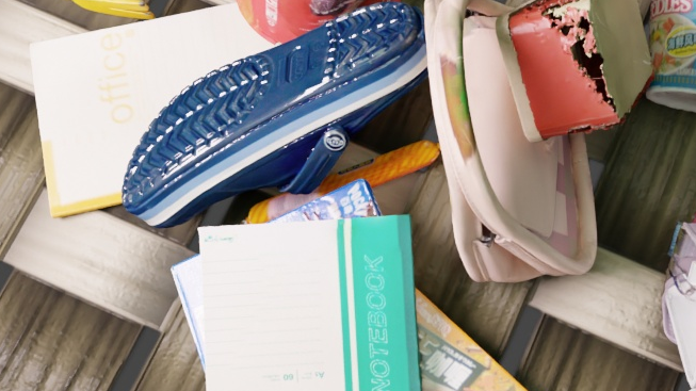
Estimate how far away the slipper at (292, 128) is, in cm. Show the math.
Edges: (122, 192), (426, 62)
Actual size across the view ≈ 24.2 cm
Apparent size = √((426 − 122)² + (192 − 62)²) = 331 px
Focal length ≈ 980 px
Distance from the camera = focal length × actual size / apparent size = 980 × 24.2 / 331 = 71.6 cm
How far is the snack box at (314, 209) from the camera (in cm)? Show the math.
Edges: (188, 327), (365, 180)
Actual size across the view ≈ 16.7 cm
Apparent size = √((365 − 188)² + (327 − 180)²) = 230 px
Distance from the camera = focal length × actual size / apparent size = 980 × 16.7 / 230 = 71.2 cm
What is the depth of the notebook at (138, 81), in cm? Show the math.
Edges: (34, 95), (274, 46)
Actual size across the view ≈ 19.2 cm
Apparent size = √((274 − 34)² + (95 − 46)²) = 245 px
Distance from the camera = focal length × actual size / apparent size = 980 × 19.2 / 245 = 76.8 cm
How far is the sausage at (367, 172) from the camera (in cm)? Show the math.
Edges: (246, 222), (438, 148)
Actual size across the view ≈ 15.7 cm
Apparent size = √((438 − 246)² + (222 − 148)²) = 206 px
Distance from the camera = focal length × actual size / apparent size = 980 × 15.7 / 206 = 74.7 cm
